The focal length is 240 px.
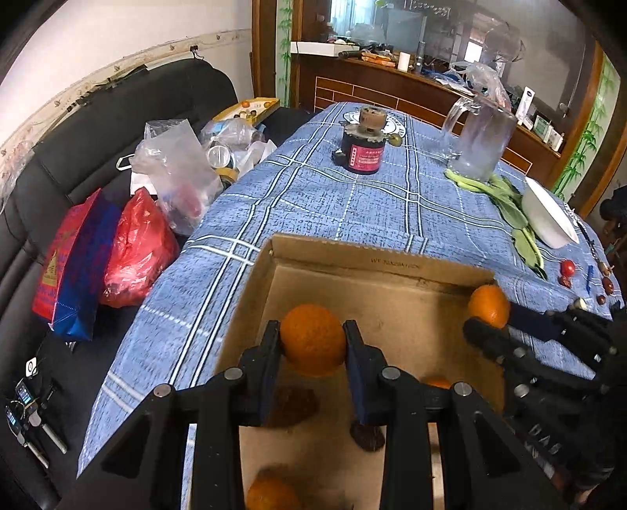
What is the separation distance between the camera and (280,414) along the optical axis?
13.9 cm

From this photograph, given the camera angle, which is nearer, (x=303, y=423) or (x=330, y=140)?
(x=303, y=423)

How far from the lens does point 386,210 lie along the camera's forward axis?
0.859 feet

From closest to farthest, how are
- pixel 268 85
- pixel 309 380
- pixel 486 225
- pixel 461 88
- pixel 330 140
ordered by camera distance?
pixel 309 380
pixel 486 225
pixel 330 140
pixel 461 88
pixel 268 85

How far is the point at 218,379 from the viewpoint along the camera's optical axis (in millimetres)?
72

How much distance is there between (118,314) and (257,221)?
50.7 centimetres

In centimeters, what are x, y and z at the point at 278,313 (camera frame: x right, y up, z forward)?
(-2.7, -3.9, 18.4)

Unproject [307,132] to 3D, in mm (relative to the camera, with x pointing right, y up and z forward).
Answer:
(-8, 213, 350)

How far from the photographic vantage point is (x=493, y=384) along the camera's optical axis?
0.453 feet

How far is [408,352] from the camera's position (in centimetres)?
16.8

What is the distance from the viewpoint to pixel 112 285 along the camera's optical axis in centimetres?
40.9

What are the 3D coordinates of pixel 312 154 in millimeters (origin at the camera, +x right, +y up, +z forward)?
(0, 151, 308)

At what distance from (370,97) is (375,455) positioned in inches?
40.88

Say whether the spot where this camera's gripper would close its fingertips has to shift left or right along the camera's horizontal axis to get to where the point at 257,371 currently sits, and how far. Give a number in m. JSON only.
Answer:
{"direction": "left", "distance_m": 0.020}

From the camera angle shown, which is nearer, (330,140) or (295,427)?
(295,427)

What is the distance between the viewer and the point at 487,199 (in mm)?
296

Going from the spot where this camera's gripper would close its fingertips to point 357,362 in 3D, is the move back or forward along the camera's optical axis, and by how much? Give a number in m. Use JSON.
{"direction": "back", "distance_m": 0.044}

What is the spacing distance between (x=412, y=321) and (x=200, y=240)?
0.664ft

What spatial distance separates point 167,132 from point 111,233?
0.290m

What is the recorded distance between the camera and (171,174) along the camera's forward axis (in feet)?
1.524

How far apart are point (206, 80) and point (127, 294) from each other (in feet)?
3.026

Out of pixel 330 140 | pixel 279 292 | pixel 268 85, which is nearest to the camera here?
pixel 279 292

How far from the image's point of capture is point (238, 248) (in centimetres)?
20.7

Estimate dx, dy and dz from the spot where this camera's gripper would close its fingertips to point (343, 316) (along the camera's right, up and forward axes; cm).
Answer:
(2.5, -0.6, 5.4)

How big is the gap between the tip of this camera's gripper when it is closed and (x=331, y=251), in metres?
0.071

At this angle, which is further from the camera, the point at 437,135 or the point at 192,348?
the point at 437,135

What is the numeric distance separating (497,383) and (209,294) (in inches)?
9.79
